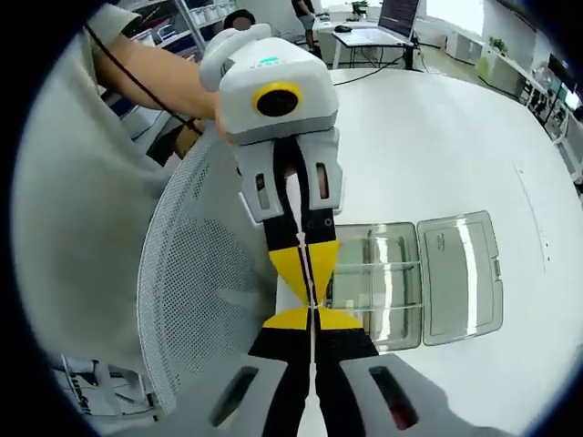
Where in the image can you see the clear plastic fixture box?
(374,284)

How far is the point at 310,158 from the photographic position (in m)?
0.14

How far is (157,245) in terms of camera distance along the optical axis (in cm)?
18.1

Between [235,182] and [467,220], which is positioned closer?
[467,220]

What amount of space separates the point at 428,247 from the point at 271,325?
0.23 meters

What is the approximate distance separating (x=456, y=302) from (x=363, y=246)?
16.1 centimetres

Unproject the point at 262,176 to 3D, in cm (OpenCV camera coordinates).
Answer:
(-3.1, -3.3, 13.5)

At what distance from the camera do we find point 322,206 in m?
0.13

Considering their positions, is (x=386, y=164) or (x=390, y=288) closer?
(x=390, y=288)

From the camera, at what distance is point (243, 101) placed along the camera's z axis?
0.281 ft

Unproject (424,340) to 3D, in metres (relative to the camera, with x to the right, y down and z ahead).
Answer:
(0.143, 0.144, 0.166)

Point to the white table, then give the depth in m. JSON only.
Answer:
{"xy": [428, 155], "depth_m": 0.314}

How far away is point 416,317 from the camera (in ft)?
0.62

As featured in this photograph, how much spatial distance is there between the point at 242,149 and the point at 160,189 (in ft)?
0.59

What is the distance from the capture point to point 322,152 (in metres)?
0.14

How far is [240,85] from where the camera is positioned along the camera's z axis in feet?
0.24

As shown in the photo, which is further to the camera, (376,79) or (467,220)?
(376,79)

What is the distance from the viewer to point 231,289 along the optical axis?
0.26 metres

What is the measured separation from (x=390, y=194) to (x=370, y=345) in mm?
280
